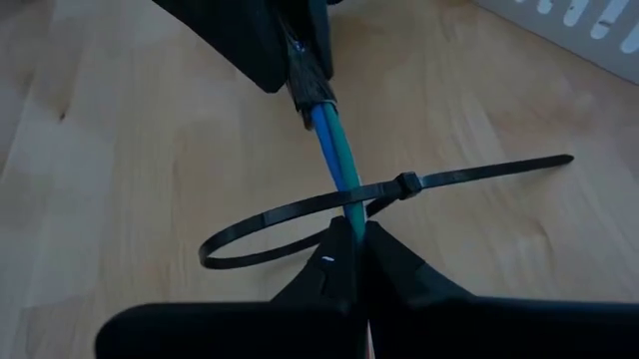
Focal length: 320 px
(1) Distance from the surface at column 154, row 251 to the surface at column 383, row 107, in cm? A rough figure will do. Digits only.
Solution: 14
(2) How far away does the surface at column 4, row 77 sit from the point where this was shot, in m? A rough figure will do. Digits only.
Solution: 0.27
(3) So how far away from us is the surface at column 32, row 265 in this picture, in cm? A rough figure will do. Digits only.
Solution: 18
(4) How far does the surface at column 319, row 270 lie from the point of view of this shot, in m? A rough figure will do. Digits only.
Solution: 0.07
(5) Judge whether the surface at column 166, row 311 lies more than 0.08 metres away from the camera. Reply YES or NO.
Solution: NO.
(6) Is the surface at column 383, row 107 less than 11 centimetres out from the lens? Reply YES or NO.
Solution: NO.
